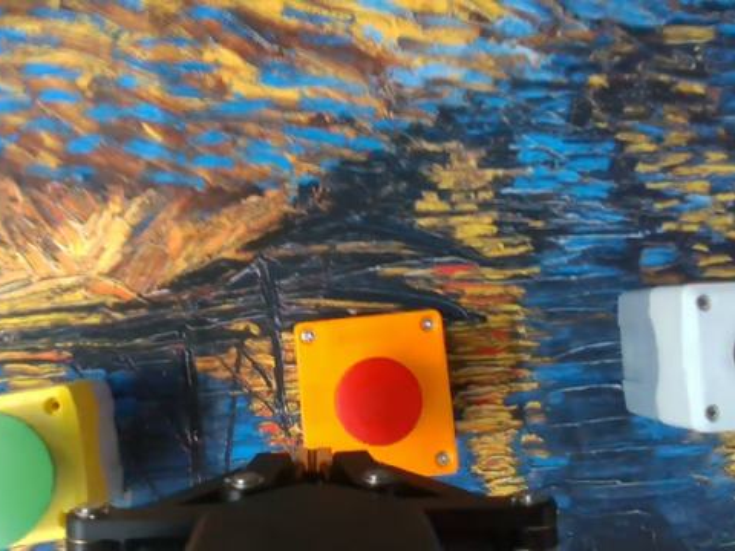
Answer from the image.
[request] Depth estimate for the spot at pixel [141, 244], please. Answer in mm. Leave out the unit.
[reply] 389
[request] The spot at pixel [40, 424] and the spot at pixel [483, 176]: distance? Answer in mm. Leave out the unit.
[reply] 270
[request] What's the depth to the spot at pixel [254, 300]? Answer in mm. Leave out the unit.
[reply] 392
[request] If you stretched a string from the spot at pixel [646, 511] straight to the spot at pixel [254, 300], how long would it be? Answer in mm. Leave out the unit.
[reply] 250
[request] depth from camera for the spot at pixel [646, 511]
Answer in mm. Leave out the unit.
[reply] 401
